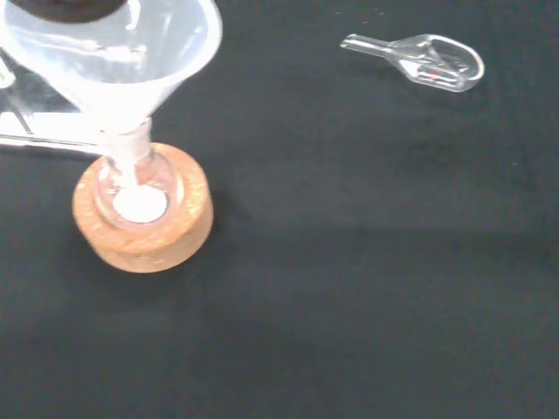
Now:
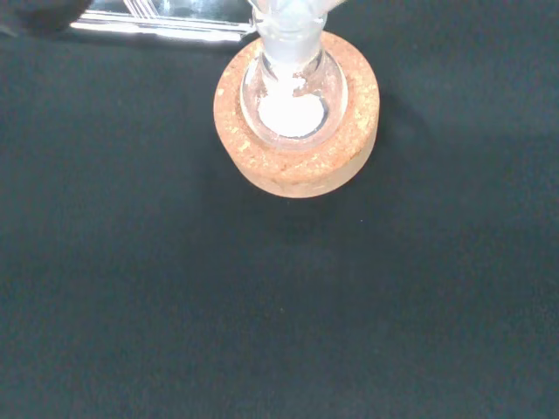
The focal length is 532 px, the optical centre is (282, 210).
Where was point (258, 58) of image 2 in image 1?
[110, 159]
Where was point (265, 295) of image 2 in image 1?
[106, 355]
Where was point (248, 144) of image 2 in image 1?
[99, 225]
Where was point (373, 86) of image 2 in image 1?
[203, 184]
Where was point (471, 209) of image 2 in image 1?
[281, 281]
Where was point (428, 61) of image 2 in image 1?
[255, 172]
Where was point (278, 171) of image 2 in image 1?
[122, 245]
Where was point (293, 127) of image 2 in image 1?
[137, 212]
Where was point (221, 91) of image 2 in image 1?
[82, 185]
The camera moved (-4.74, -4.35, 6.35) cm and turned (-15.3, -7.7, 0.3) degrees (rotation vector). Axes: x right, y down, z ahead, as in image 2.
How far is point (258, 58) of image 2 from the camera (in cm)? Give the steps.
Same point in image 1: (110, 159)
Lens distortion: small
Without the rotation = (110, 159) rotated by (15.3, 7.7, -0.3) degrees = (178, 13)
Parallax in x = 178 - 258 = -80 px
Pixels from centre = 178 - 282 = -104 px
Depth = (focal length * move right - pixels from centre * move ahead) / parallax = (532 * (-4.74) - (-104) * 6.35) / (-80) = (-2521.68 - (-660.4)) / (-80) = -1861.28 / (-80) = 23.3 cm
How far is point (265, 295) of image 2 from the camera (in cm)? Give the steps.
Same point in image 1: (106, 355)
Lens distortion: small
Without the rotation = (106, 355) rotated by (15.3, 7.7, -0.3) degrees = (188, 208)
Parallax in y = 208 - 295 = -87 px
Pixels from centre = 208 - 210 = -2 px
Depth = (focal length * move down - pixels from centre * move ahead) / parallax = (532 * (-4.35) - (-2) * 6.35) / (-87) = (-2314.2 - (-12.7)) / (-87) = -2301.5 / (-87) = 26.5 cm
